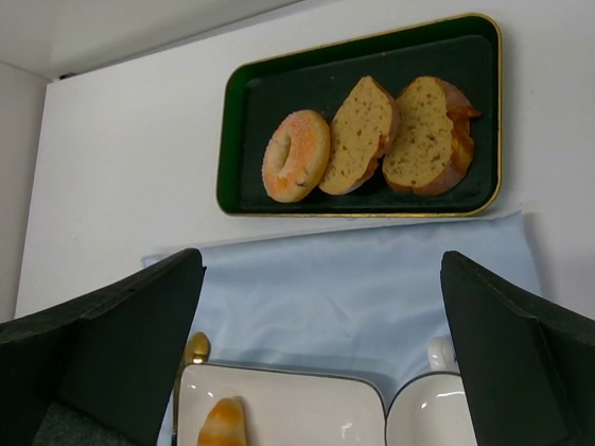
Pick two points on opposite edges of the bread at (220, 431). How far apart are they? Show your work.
Real span: about 4.6 cm
Endpoints: (200, 431), (246, 431)
Span in pixels = 246 - 200 = 46 px
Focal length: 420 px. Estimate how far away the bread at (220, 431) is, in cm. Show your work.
Depth = focal length * real span / span in pixels = 420 * 4.6 / 46 = 42.0 cm
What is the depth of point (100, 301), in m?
0.10
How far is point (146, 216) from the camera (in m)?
0.58
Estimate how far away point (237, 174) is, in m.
0.50
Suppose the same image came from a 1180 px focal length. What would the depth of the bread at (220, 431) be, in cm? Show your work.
Depth = focal length * real span / span in pixels = 1180 * 4.6 / 46 = 118.0 cm
